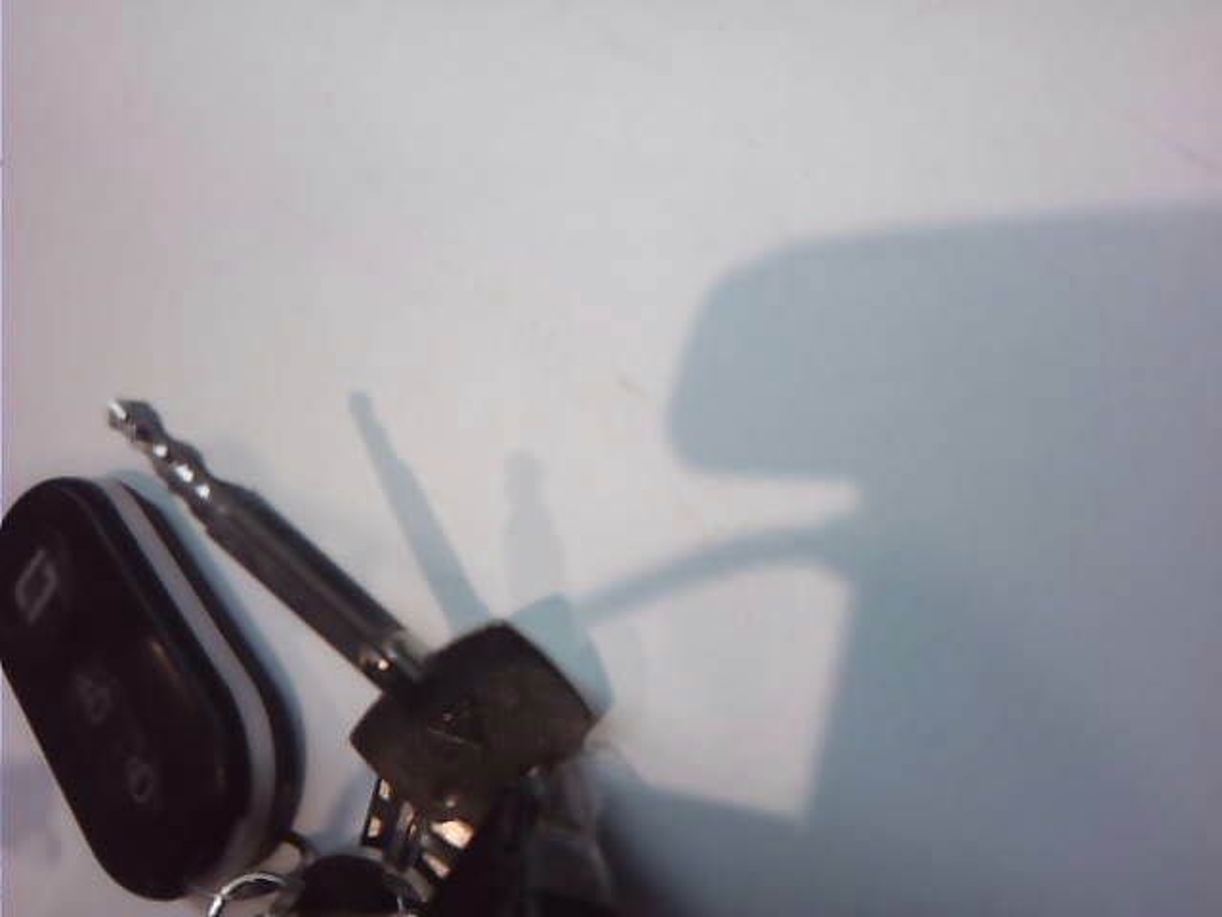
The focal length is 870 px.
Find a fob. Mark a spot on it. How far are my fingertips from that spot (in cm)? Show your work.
Where the fingertips would meet: pixel (540, 794), depth ≈ 9.6 cm
Fob: pixel (155, 707), depth ≈ 12.0 cm
Forward = object depth − fingertip depth = 12.0 − 9.6 = 2.4 cm
Right of the fingertips ≈ -5.5 cm
Down from the fingertips ≈ -0.2 cm
Distance = √(forward² + right² + down²) = √(2.4² + (-5.5)² + (-0.2)²) = 6.0 cm
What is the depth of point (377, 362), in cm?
12.5
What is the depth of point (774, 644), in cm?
9.8
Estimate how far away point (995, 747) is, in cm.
8.7
